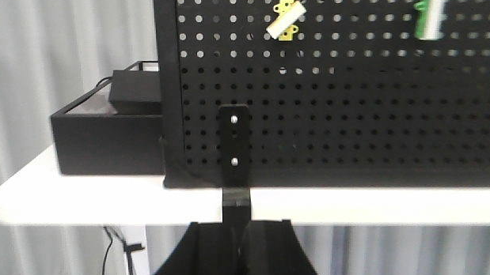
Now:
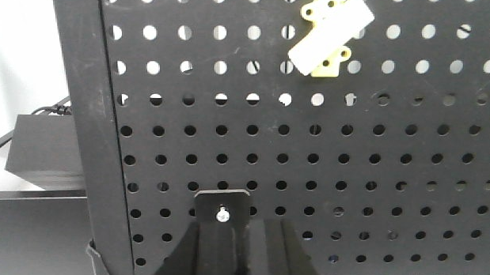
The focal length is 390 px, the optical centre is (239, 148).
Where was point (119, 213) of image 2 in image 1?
[178, 118]
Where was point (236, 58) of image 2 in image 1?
[241, 31]
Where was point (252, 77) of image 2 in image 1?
[249, 42]
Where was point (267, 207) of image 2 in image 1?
[258, 115]
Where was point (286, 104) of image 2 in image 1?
[267, 56]
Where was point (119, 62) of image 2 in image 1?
[183, 34]
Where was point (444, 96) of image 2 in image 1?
[348, 51]
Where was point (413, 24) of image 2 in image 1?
[329, 14]
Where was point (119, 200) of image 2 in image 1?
[178, 110]
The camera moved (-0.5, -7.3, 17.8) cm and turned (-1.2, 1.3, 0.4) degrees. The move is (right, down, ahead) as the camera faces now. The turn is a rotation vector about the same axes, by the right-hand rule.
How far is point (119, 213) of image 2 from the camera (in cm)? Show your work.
Same point in image 1: (178, 118)
Lens distortion: small
Without the rotation = (178, 118) rotated by (1.2, -1.3, -0.4) degrees = (169, 110)
Parallax in y = 110 - 213 = -103 px
Pixels from centre = 110 - 148 = -38 px
Depth = (focal length × move down - pixels from centre × move ahead) / parallax = (390 × (-7.3) - (-38) × 17.8) / (-103) = (-2847 - (-676.4)) / (-103) = -2170.6 / (-103) = 21.1 cm
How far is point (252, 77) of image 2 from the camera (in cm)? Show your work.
Same point in image 1: (249, 42)
Lens distortion: small
Without the rotation = (249, 42) rotated by (1.2, -1.3, -0.4) degrees = (239, 33)
Parallax in y = 33 - 77 = -44 px
Pixels from centre = 33 - 148 = -115 px
Depth = (focal length × move down - pixels from centre × move ahead) / parallax = (390 × (-7.3) - (-115) × 17.8) / (-44) = (-2847 - (-2047)) / (-44) = -800 / (-44) = 18.2 cm
